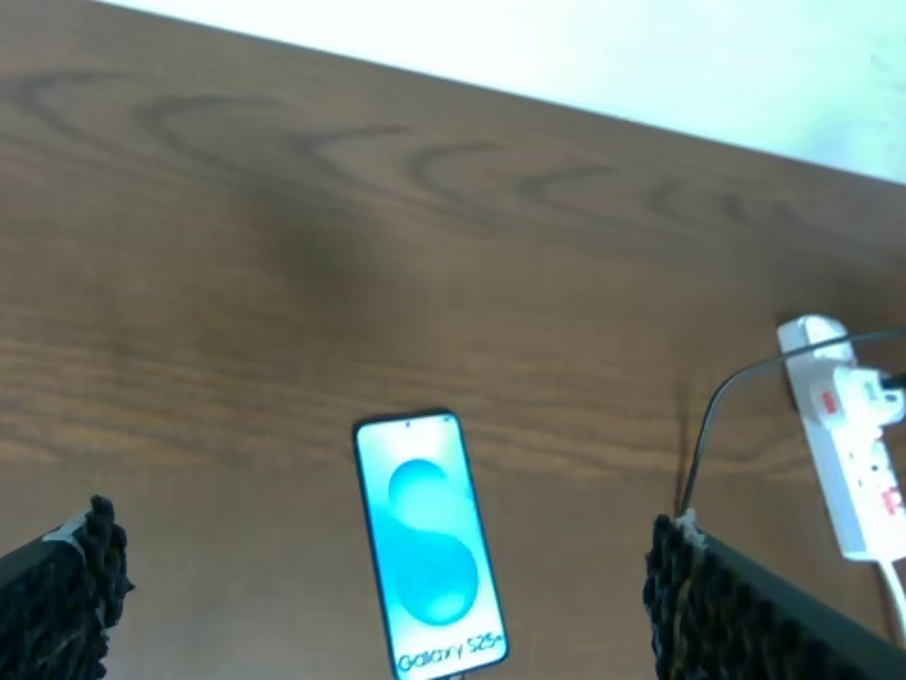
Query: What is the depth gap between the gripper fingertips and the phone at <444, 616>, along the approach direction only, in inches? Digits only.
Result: 7.6
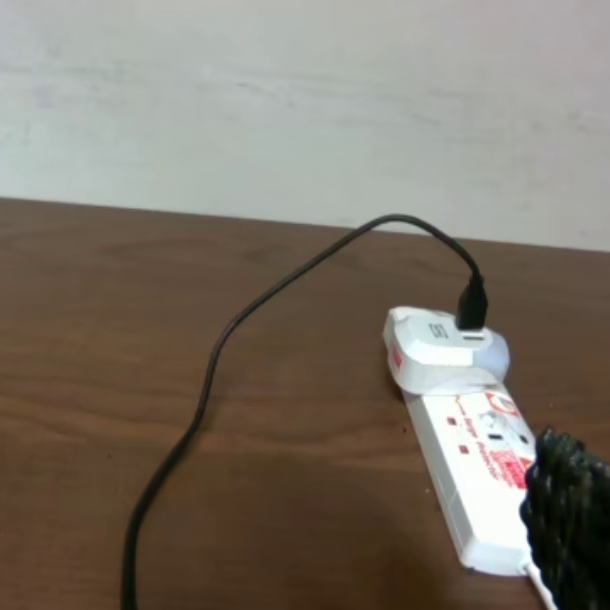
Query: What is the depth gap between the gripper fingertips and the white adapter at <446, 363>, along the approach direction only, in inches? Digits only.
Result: 8.2
